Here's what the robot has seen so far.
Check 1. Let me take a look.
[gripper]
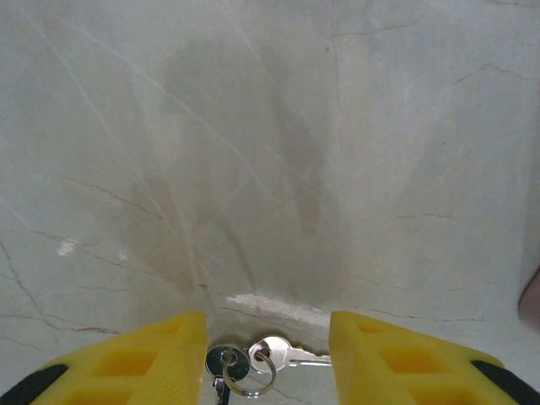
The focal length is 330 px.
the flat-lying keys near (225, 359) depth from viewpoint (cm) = 10.2
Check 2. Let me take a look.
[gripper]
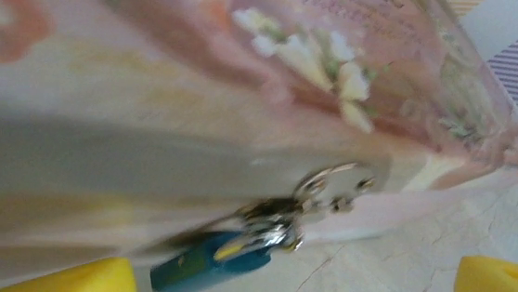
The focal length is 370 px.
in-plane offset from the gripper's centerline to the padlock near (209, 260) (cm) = 2.1 left, 0.6 up
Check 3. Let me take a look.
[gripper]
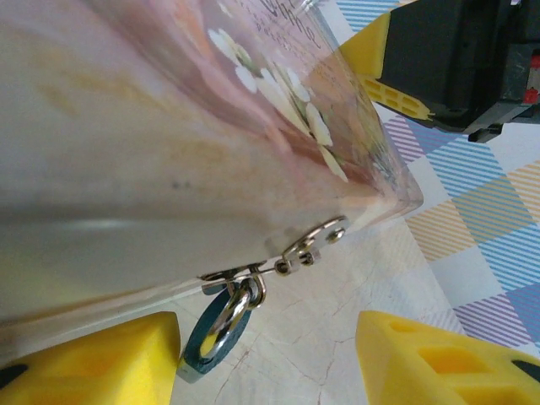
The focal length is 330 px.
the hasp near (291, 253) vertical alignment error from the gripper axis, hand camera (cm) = 2.6 up
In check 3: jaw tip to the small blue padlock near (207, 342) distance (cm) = 1.7
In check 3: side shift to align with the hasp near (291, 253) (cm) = 0.6 right
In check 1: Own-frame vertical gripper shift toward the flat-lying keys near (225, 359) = down
